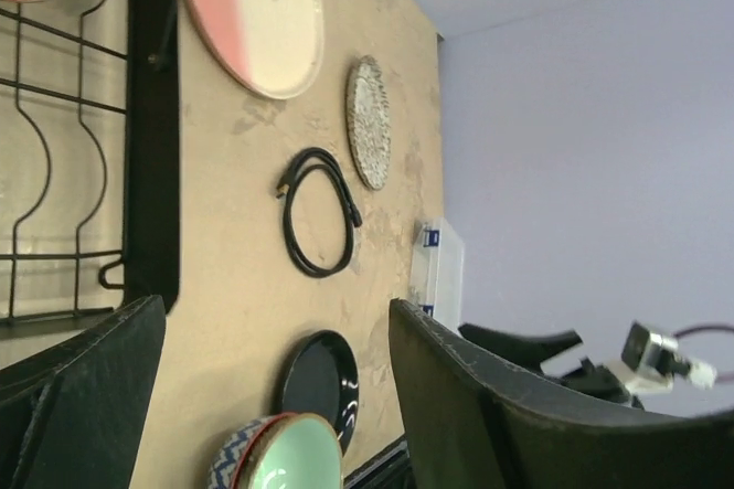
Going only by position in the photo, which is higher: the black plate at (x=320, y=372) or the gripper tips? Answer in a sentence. The gripper tips are higher in the photo.
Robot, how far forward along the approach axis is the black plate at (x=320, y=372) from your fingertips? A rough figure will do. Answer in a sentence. Projected onto the approach axis, the distance from the fingertips to the black plate at (x=320, y=372) comes to 0.14 metres.
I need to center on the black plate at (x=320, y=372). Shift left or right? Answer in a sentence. To bring the tool in line with the black plate at (x=320, y=372), nudge it right.
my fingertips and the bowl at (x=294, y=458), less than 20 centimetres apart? No.
